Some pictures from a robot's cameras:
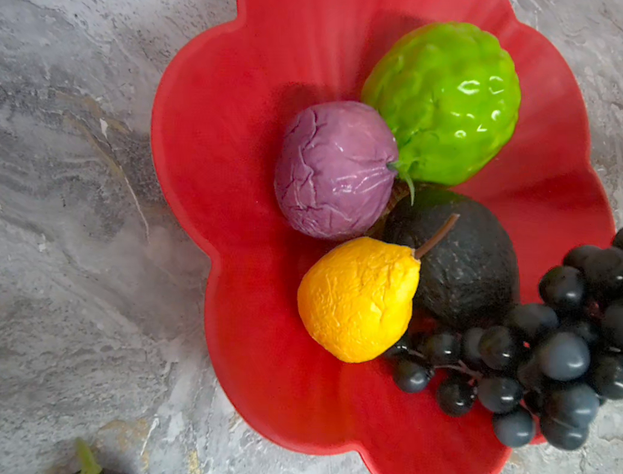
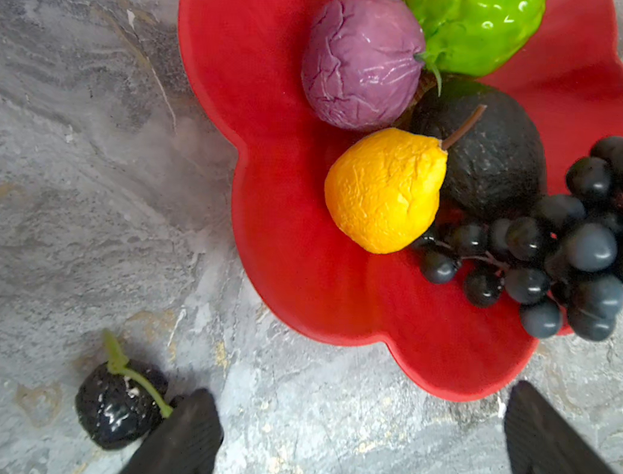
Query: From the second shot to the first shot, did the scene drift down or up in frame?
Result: down
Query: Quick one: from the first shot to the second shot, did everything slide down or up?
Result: up
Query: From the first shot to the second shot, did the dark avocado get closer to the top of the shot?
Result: yes
